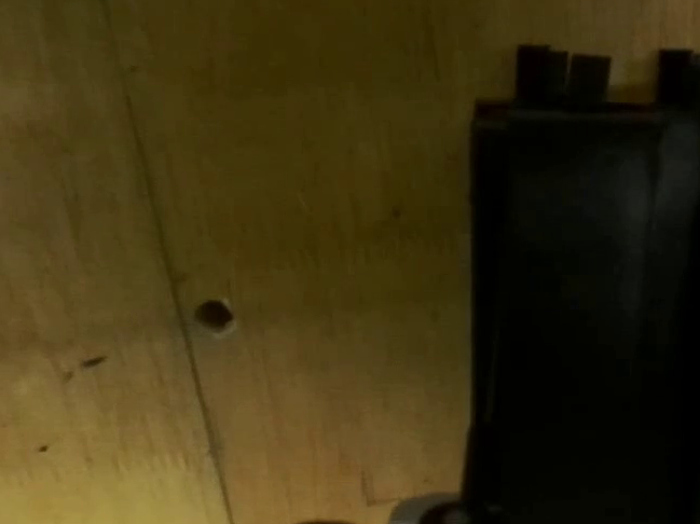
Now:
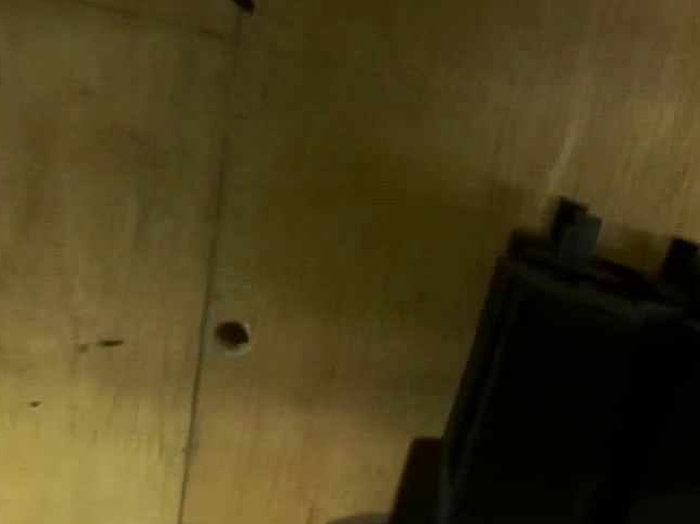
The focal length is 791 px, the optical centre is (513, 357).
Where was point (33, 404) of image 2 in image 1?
[43, 449]
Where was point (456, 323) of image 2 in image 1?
[446, 229]
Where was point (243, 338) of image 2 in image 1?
[226, 315]
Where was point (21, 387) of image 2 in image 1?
[24, 435]
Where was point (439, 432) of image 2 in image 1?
[467, 355]
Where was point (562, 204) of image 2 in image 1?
[520, 52]
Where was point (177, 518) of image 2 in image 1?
[229, 523]
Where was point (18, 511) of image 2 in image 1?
out of view
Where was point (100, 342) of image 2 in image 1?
[83, 364]
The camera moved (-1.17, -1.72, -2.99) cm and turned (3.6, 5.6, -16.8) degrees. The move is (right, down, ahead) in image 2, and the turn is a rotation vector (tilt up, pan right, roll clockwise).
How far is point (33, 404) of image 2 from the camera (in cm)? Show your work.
Match in image 1: (43, 449)
Lens distortion: small
Without the rotation = (43, 449) rotated by (-3.6, -5.6, 16.8) degrees = (-84, 345)
Shift in x = -84 − 33 = -117 px
Pixels from centre = -84 − 513 = -597 px
Depth = (focal length × move right − pixels from centre × move ahead) / shift = (791 × (-1.17) − (-597) × (-2.99)) / (-117) = (-925.47 − 1785.03) / (-117) = -2710.5 / (-117) = 23.2 cm
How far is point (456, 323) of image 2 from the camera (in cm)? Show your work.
Match in image 1: (446, 229)
Lens distortion: small
Without the rotation = (446, 229) rotated by (-3.6, -5.6, 16.8) degrees = (402, 253)
Shift in y = 253 − 323 = -70 px
Pixels from centre = 253 − 357 = -104 px
Depth = (focal length × move down − pixels from centre × move ahead) / shift = (791 × (-1.72) − (-104) × (-2.99)) / (-70) = (-1360.52 − 310.96) / (-70) = -1671.48 / (-70) = 23.9 cm
